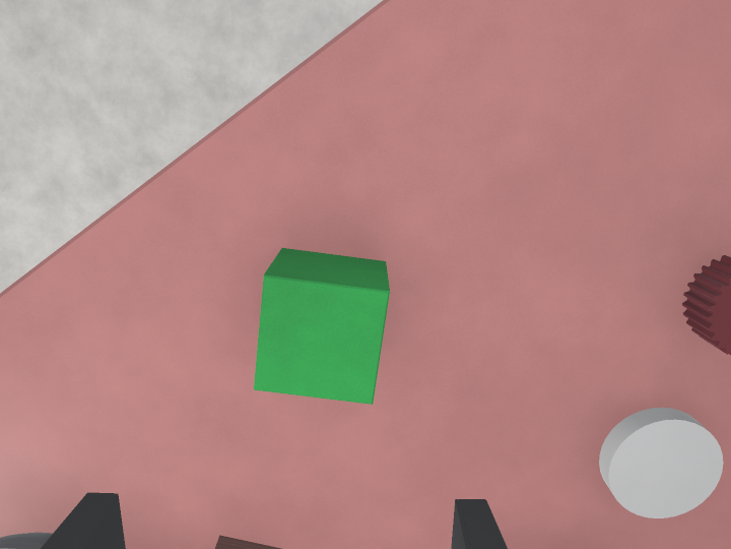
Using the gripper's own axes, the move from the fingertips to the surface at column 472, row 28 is 3 in to the right, 5 in up and 7 in forward.
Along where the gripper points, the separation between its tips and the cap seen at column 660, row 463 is 6 in.
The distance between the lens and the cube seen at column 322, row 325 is 9 in.
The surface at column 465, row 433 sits 12 in from the camera.
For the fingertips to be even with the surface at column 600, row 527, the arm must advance 6 in.
